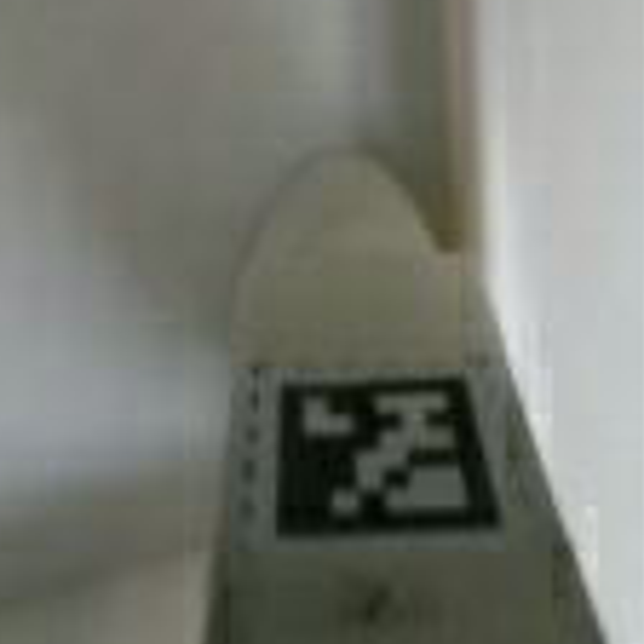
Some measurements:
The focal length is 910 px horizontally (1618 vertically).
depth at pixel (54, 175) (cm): 15.1
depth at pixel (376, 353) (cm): 9.8
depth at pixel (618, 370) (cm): 13.3
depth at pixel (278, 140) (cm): 15.2
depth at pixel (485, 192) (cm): 12.7
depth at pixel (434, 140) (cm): 15.3
